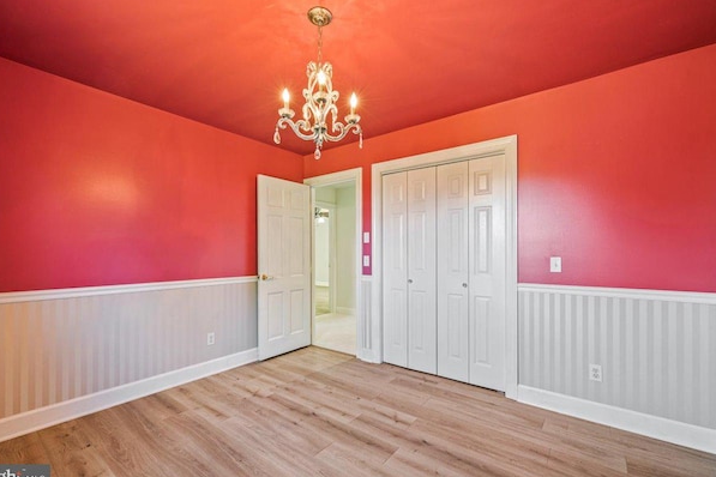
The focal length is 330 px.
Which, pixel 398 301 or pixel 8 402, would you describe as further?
pixel 398 301

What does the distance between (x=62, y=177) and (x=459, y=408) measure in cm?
357

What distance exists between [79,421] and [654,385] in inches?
161

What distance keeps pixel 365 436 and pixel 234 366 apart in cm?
189

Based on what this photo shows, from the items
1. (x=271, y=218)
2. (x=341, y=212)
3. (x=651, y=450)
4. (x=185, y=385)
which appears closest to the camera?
(x=651, y=450)

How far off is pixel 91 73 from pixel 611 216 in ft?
13.0

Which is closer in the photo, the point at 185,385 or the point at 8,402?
the point at 8,402

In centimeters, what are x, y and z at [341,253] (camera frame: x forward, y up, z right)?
(649, -30, -34)

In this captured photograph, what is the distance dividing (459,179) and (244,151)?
2.39 m

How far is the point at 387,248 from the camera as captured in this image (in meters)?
3.64

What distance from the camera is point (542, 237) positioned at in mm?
2703

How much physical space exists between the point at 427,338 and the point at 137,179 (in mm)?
3120

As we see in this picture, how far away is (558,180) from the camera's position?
2634 millimetres

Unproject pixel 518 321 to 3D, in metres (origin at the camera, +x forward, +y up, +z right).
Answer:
(2.80, -0.71, 1.36)

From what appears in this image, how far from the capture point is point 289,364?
359cm

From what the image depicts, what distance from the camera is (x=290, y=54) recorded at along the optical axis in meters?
2.14

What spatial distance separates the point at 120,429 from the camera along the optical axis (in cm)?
230

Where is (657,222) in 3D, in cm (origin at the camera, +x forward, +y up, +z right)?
(226, 11, 203)

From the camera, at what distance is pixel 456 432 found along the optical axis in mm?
2303

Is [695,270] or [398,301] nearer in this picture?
[695,270]

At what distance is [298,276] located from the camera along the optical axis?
4.13m

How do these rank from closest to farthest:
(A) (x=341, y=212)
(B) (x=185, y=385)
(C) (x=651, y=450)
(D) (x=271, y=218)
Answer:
(C) (x=651, y=450), (B) (x=185, y=385), (D) (x=271, y=218), (A) (x=341, y=212)

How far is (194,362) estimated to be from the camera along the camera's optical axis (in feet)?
10.6
